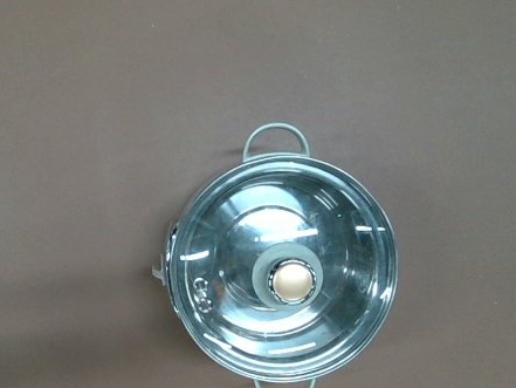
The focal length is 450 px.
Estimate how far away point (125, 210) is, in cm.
60.1
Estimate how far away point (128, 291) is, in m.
0.612
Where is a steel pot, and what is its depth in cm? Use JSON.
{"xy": [277, 271], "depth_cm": 42.6}
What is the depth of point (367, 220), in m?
0.488
